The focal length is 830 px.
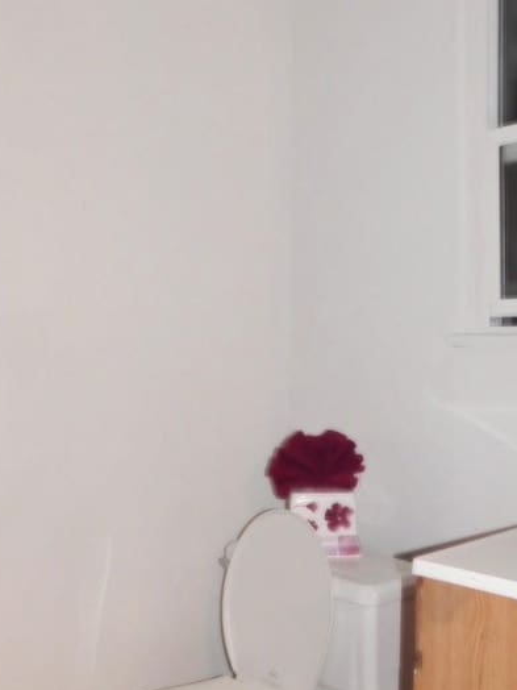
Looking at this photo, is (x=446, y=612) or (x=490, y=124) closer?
(x=446, y=612)

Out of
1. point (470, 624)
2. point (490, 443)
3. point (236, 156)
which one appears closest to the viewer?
point (470, 624)

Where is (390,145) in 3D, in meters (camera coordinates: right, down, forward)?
(0.36, -0.54, 2.25)

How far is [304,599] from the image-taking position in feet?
6.46

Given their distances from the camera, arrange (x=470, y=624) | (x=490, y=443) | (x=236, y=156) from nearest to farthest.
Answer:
(x=470, y=624) < (x=490, y=443) < (x=236, y=156)

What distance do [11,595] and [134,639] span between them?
1.22 feet

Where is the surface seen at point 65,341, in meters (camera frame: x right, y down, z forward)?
(-0.47, -0.01, 2.07)

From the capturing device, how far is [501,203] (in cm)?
208

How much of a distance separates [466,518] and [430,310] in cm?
54

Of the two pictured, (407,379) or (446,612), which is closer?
(446,612)

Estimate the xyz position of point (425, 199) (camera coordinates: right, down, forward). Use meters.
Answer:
(0.44, -0.38, 2.16)

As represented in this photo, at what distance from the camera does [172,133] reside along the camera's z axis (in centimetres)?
227

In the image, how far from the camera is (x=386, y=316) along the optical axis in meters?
2.26

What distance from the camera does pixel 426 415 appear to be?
84.9 inches

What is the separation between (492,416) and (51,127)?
127 cm

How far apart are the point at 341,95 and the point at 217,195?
46 centimetres

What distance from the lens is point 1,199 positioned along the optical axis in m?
1.96

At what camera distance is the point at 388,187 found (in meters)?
2.26

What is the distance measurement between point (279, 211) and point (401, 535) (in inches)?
40.3

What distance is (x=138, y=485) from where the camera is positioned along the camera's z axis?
2197 millimetres

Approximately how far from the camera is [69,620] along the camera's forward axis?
207cm

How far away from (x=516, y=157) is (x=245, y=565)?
1235 millimetres
